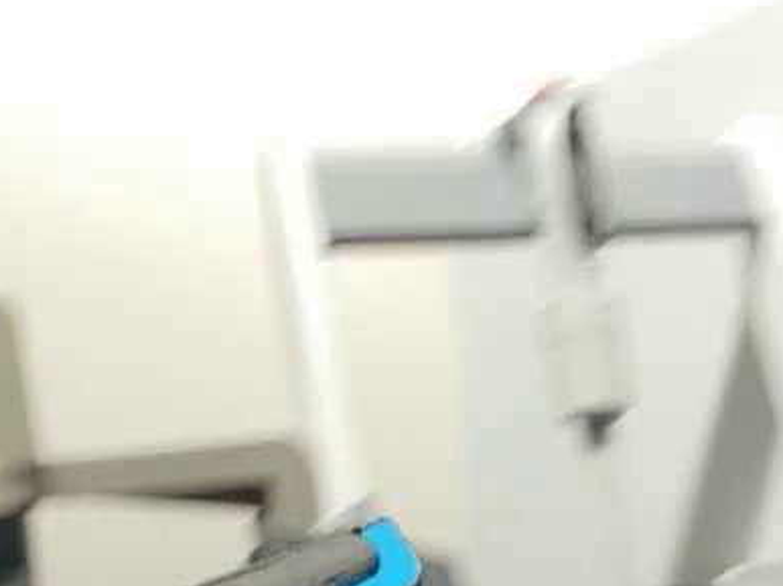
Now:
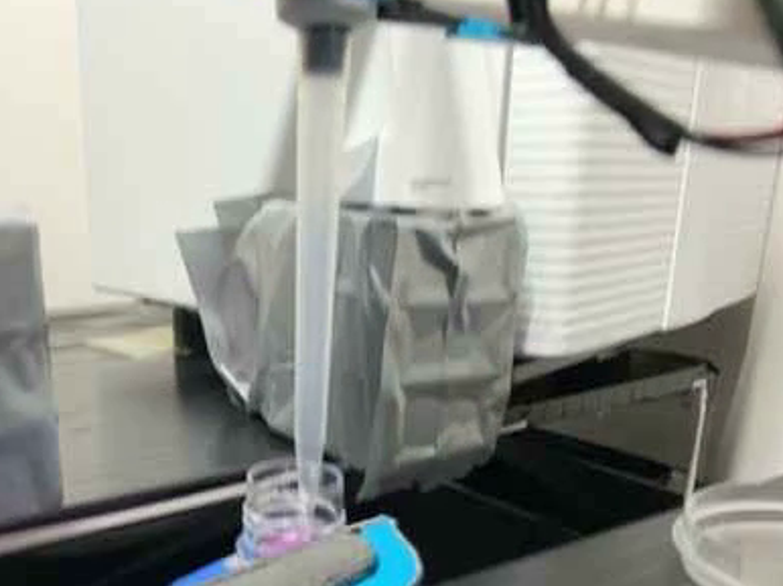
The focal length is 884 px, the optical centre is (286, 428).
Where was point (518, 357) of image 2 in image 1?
out of view
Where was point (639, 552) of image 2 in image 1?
out of view
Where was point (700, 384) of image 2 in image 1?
out of view
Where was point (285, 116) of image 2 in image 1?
[685, 522]
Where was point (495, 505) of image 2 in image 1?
out of view
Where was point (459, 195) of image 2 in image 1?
out of view
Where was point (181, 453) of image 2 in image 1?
out of view
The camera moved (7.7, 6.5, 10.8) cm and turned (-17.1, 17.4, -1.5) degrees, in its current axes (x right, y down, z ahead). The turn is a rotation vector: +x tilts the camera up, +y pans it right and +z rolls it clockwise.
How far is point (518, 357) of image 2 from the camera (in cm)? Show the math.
In image 1: out of view, so can't triangulate
Estimated depth ≈ 46.2 cm
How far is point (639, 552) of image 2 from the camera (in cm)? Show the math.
In image 1: out of view, so can't triangulate
Estimated depth ≈ 33.0 cm
